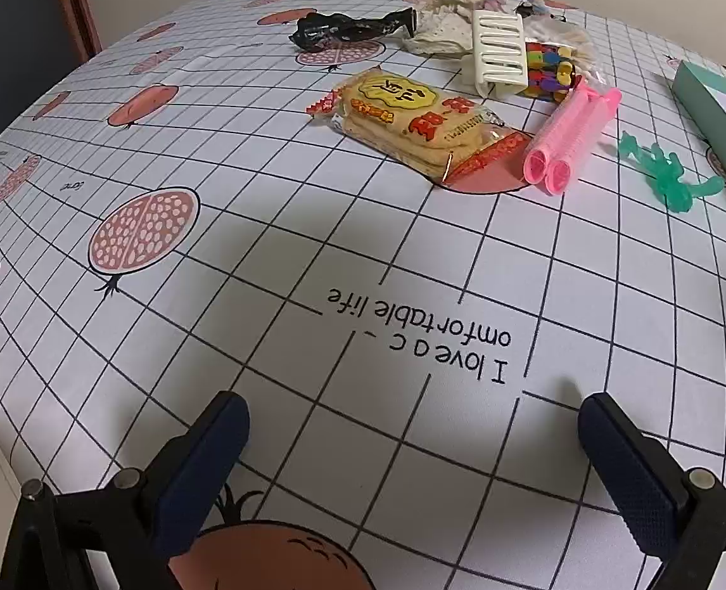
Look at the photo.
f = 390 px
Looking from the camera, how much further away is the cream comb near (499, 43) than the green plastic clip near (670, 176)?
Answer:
0.027 m
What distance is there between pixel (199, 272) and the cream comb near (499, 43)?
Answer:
0.195 m
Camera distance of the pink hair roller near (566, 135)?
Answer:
0.151 m
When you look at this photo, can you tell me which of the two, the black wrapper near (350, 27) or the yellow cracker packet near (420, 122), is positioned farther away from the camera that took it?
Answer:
The black wrapper
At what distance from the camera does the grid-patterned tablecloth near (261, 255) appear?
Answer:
0.155 m
